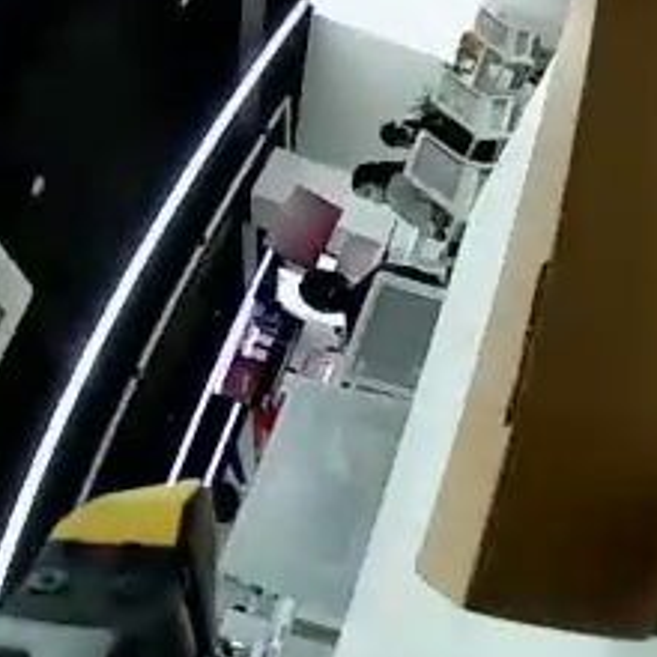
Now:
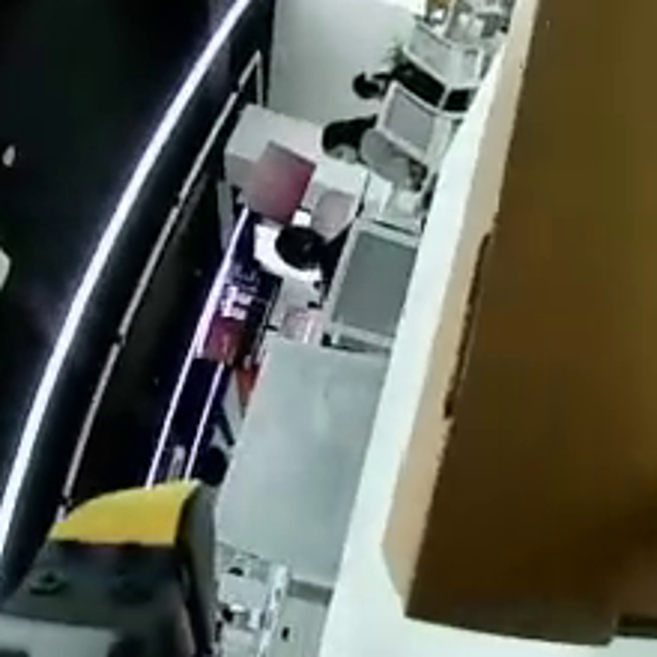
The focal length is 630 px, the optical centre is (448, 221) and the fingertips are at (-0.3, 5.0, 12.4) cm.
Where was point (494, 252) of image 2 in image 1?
[551, 280]
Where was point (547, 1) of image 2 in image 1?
[596, 51]
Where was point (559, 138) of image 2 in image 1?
[605, 182]
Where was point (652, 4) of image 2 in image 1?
out of view
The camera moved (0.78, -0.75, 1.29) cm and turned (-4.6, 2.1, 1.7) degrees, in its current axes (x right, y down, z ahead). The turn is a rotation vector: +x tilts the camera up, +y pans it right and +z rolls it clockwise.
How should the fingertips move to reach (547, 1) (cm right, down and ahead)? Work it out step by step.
Same point in image 1: (596, 51)
Lens distortion: too large to triangulate
Depth by eye: about 16.4 cm
Right of the camera: about 2.7 cm
Down from the camera: about -6.0 cm
Offset = (right, down, depth) - fingertips = (2.7, -6.0, 16.4) - (-0.3, 5.0, 12.4) = (3.0, -11.0, 4.0) cm
Is that point where the fingertips would close? no
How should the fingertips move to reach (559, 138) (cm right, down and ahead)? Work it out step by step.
Same point in image 1: (605, 182)
Lens distortion: small
Without the rotation = (605, 182) rotated by (4.6, -2.1, -1.7) degrees = (580, 127)
Disparity in x = 580 - 559 = 21 px
Pixels from centre = 580 - 448 = 132 px
Depth = (focal length * move right - pixels from centre * move ahead) / disparity = (630 * 0.78 - 132 * 1.29) / 21 = (491.4 - 170.28) / 21 = 321.12 / 21 = 15.3 cm
Right of the camera = (x - centre x) * depth / focal length = (559 - 448) * 15.3 / 630 = 2.7 cm
Down from the camera = (y - centre y) * depth / focal length = (138 - 221) * 15.3 / 630 = -2.0 cm
Offset = (right, down, depth) - fingertips = (2.7, -2.0, 15.3) - (-0.3, 5.0, 12.4) = (3.0, -7.0, 2.9) cm
Is that point where the fingertips would close? no
